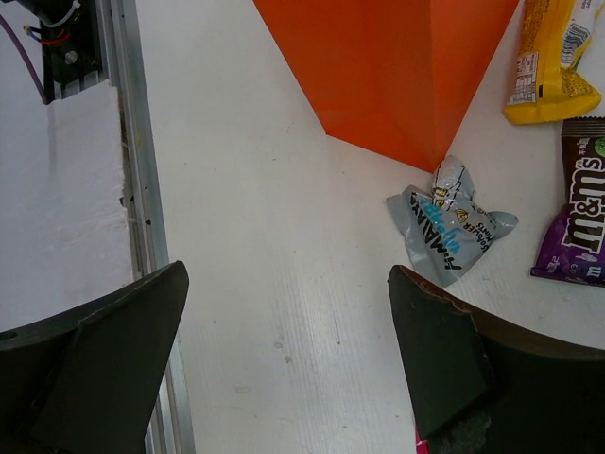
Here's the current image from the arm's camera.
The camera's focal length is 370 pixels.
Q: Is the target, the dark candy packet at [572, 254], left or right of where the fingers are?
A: Right
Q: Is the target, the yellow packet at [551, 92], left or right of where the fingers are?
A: Right
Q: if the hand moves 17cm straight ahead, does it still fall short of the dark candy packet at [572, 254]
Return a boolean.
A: False
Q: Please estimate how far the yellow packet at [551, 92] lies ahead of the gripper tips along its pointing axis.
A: 17.9cm
